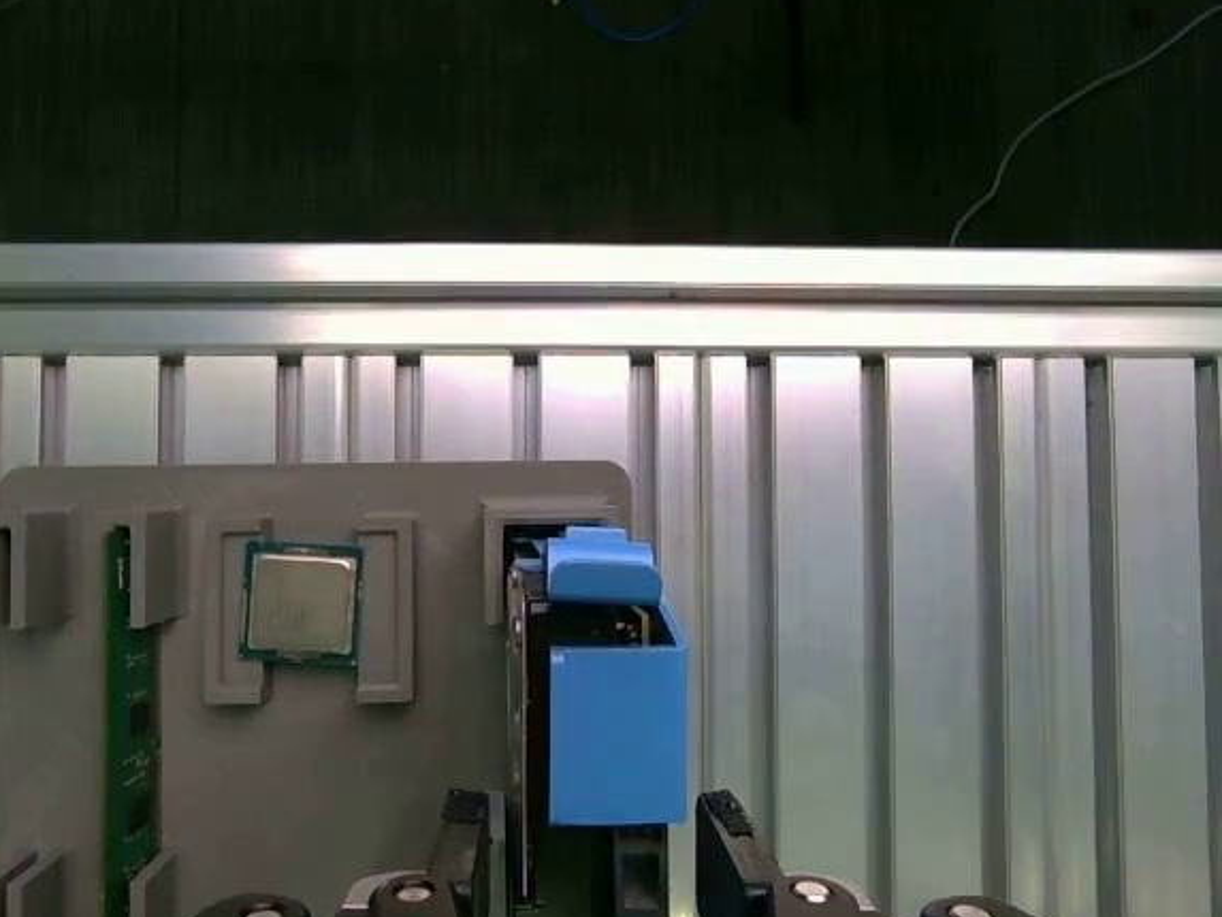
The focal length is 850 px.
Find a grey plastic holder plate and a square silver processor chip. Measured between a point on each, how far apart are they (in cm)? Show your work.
Grey plastic holder plate: pixel (306, 777), depth ≈ 27.0 cm
Square silver processor chip: pixel (299, 589), depth ≈ 25.9 cm
Difference in the image plane ≈ 6.2 cm
Depth difference = 27.0 - 25.9 = 1.1 cm
Total distance = sqrt(difference in the image plane^2 + depth difference^2) = sqrt(6.2^2 + 1.1^2) = 6.3 cm
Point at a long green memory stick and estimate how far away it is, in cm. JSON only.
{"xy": [129, 649], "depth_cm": 25.2}
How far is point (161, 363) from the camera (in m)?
0.281
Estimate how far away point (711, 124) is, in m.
1.101
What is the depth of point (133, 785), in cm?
25.3
